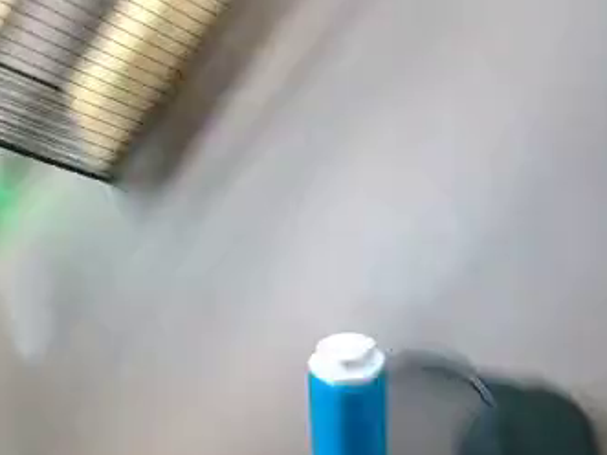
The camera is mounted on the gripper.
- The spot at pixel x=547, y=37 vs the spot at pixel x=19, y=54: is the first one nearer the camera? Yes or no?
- Yes
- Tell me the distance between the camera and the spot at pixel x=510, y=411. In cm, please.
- 32.9 cm
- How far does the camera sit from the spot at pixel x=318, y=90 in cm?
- 54.1 cm
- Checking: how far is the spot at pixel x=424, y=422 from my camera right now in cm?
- 39.6 cm
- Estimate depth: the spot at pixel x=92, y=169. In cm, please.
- 72.8 cm
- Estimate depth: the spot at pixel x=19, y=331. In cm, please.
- 79.1 cm
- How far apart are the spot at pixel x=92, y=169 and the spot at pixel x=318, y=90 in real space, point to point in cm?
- 28.9 cm
